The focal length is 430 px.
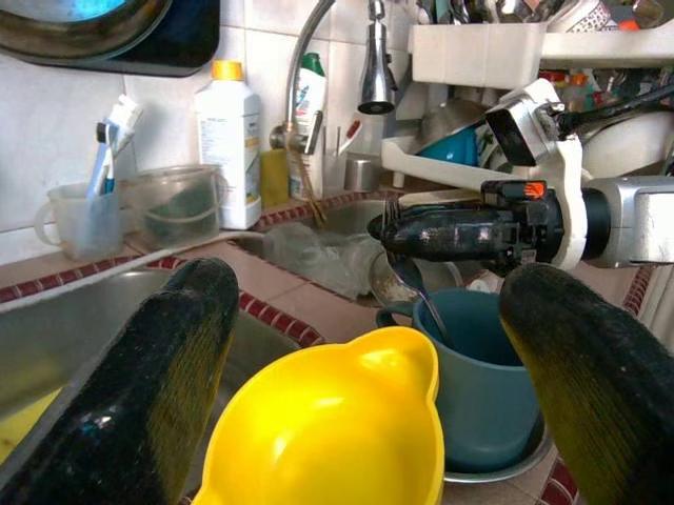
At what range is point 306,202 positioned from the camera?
2.483 ft

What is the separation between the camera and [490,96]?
0.830m

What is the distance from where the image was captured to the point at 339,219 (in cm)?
79.7

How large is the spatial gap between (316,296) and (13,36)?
0.382 m

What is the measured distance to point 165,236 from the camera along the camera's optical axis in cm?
51.1

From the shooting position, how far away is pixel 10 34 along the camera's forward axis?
0.393 m

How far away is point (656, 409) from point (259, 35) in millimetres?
714

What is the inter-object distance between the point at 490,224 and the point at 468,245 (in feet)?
0.061

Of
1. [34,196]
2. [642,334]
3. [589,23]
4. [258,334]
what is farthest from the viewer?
[589,23]

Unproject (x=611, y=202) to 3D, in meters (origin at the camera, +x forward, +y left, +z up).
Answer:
(0.266, -0.169, 0.029)

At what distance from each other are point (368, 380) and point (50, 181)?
1.518 ft

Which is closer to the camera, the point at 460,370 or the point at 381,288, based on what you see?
the point at 460,370

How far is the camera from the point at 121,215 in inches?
19.88

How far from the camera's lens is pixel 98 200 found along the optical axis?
476 millimetres

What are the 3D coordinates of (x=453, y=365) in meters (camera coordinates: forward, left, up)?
(0.226, -0.059, -0.063)

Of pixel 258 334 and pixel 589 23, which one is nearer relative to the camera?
pixel 258 334

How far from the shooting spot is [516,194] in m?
0.263

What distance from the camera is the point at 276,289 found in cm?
46.2

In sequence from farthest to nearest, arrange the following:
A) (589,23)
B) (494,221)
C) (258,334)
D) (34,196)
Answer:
1. (589,23)
2. (34,196)
3. (258,334)
4. (494,221)

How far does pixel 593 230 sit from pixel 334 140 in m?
0.639

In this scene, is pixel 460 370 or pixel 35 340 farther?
pixel 35 340

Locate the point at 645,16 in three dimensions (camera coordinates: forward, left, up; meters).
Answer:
(0.565, -0.402, 0.310)

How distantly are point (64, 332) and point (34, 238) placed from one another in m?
0.123
